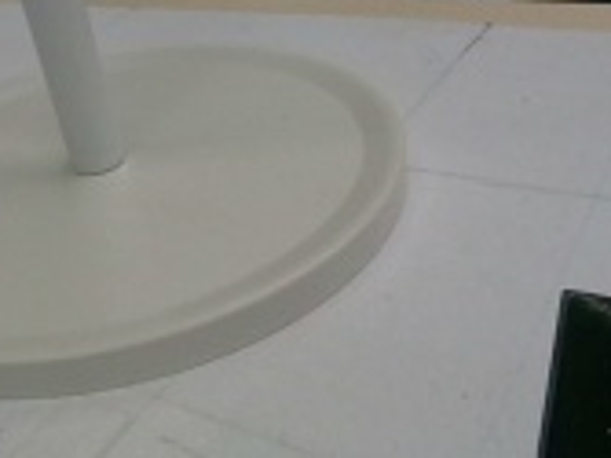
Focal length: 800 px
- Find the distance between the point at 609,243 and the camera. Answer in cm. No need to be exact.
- Around 23 cm
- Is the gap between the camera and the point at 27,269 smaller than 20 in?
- Yes
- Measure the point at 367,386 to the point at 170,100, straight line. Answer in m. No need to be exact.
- Around 0.16 m
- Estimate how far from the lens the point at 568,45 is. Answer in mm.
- Around 353 mm
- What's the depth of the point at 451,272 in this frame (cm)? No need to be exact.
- Around 23 cm
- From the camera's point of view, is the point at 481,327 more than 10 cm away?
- Yes
